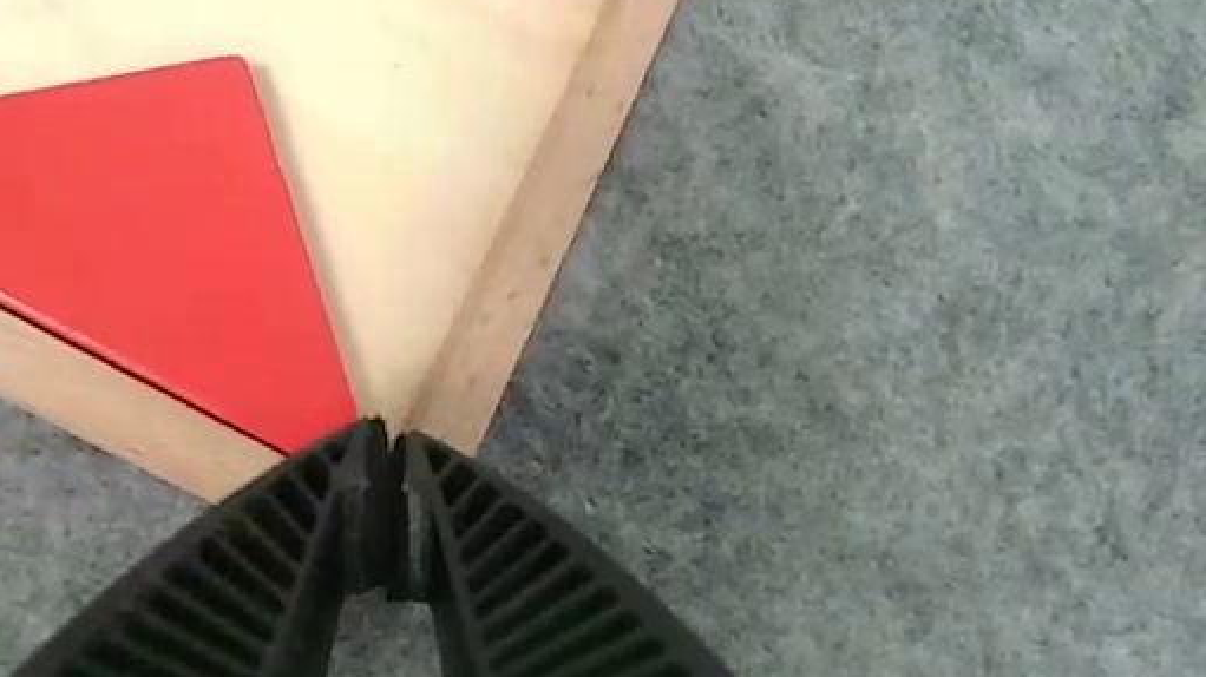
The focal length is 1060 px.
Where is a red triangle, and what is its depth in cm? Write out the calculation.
Pixel: (74, 229)
Endpoints: (23, 317), (153, 69)
Apparent size = √((153 - 23)² + (317 - 69)²) = 280 px
Physical size ≈ 4.1 cm
Depth = focal length · physical size / apparent size = 1060 · 4.1 / 280 = 15.5 cm
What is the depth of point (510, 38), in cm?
18.5
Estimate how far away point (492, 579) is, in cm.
10.9
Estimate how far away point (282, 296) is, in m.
0.158
